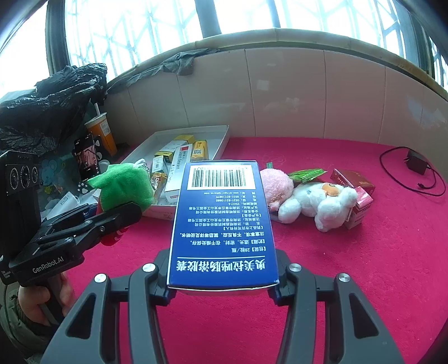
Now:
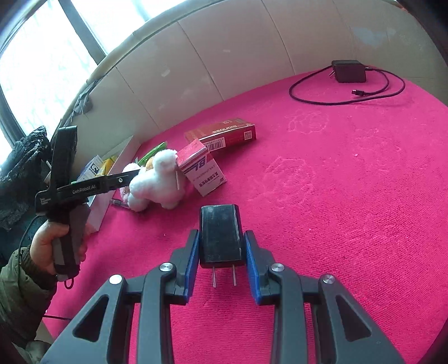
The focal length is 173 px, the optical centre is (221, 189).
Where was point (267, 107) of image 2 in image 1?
[368, 169]
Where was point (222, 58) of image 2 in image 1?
[340, 103]
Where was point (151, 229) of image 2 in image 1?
[303, 244]
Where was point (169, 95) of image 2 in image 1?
[284, 107]
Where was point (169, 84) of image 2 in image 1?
[289, 98]
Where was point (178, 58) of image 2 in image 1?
[309, 82]
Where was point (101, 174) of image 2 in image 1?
[204, 155]
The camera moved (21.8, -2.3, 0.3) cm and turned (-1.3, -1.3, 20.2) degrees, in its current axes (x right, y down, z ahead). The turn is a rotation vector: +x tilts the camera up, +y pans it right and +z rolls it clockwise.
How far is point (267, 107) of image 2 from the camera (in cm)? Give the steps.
Same point in image 1: (368, 169)
Lens distortion: too large to triangulate
Depth ≈ 26.8 cm
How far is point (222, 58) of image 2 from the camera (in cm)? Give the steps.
Same point in image 1: (340, 103)
Lens distortion: too large to triangulate
Depth ≈ 31.3 cm
